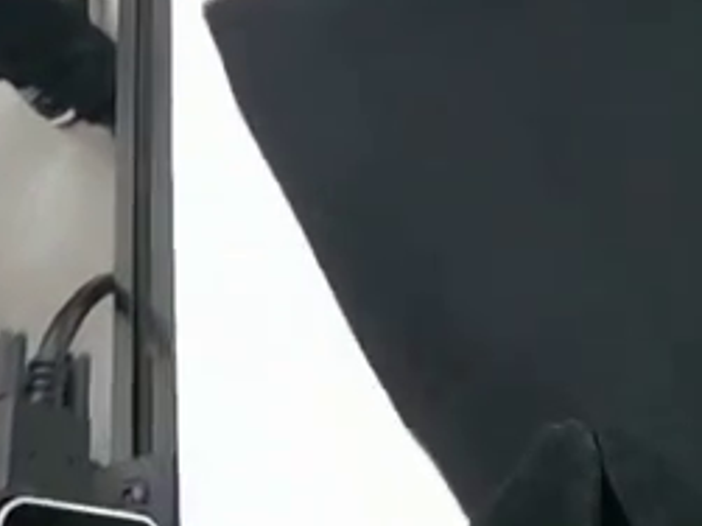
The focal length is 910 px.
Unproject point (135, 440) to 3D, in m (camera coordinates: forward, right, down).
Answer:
(0.245, -0.055, 0.046)

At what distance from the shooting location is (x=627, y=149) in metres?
0.202

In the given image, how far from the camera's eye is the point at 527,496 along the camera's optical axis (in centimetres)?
8.0

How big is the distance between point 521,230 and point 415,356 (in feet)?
0.128

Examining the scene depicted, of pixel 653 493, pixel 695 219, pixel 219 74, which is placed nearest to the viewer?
pixel 653 493

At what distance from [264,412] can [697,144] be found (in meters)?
0.124

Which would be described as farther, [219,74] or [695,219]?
[219,74]

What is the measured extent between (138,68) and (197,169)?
52 millimetres

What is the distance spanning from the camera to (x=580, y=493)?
8.0 cm

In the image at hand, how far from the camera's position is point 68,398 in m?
0.224

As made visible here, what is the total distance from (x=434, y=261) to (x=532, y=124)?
1.60 inches

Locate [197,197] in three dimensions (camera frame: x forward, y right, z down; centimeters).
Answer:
(27.3, -4.3, -1.9)

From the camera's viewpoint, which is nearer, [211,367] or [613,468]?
[613,468]

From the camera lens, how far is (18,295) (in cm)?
162.3

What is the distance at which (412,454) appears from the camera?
207 millimetres

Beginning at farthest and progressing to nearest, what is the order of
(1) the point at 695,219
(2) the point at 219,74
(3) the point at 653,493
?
(2) the point at 219,74, (1) the point at 695,219, (3) the point at 653,493

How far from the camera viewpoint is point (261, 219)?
0.847 feet

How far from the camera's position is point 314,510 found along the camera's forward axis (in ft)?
0.706

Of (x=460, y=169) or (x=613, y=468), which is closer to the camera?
(x=613, y=468)

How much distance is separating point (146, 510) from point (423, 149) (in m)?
0.112

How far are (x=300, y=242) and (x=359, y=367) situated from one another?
1.66 inches

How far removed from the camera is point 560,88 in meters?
0.217

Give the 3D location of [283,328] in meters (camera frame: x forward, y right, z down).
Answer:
(0.241, -0.016, 0.017)
